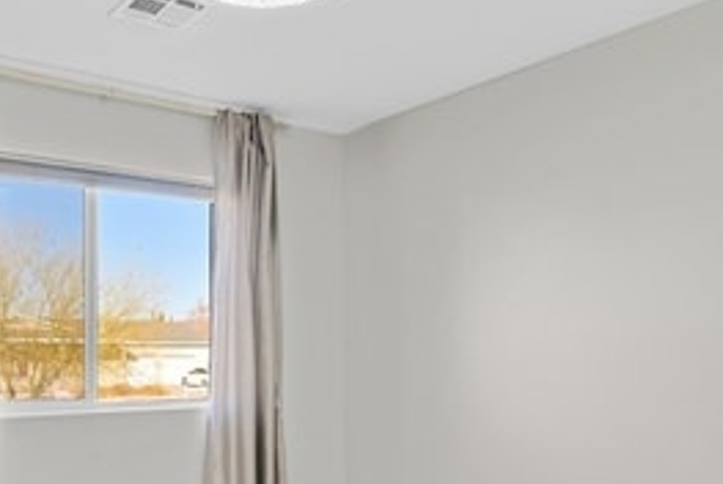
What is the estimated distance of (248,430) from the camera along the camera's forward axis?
13.5 ft

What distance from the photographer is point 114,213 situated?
396cm

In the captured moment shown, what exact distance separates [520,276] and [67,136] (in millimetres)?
2331

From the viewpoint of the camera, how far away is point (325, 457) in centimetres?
464

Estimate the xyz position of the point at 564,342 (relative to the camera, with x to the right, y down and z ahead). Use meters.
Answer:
(0.92, 0.49, 3.69)

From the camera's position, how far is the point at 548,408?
146 inches

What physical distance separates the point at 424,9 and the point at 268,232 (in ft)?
5.36

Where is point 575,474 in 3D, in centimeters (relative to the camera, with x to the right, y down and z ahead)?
(96, 107, 353)

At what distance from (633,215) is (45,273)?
8.96ft

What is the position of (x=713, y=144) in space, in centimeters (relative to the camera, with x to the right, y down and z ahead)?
(134, -35, 329)

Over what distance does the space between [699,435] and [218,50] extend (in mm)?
2595

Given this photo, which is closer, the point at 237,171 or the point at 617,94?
the point at 617,94

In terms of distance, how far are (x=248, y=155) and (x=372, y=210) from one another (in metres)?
0.86

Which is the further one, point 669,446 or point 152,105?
point 152,105

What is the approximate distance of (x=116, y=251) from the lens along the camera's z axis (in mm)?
3955

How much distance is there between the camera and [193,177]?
165 inches

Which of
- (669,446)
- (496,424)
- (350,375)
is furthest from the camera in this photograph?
(350,375)

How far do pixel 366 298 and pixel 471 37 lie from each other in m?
1.73

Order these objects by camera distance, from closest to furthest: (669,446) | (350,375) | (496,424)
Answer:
(669,446)
(496,424)
(350,375)

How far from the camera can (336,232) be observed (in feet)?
16.0

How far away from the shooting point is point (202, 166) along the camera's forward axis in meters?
4.24

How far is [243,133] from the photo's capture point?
4.36 metres
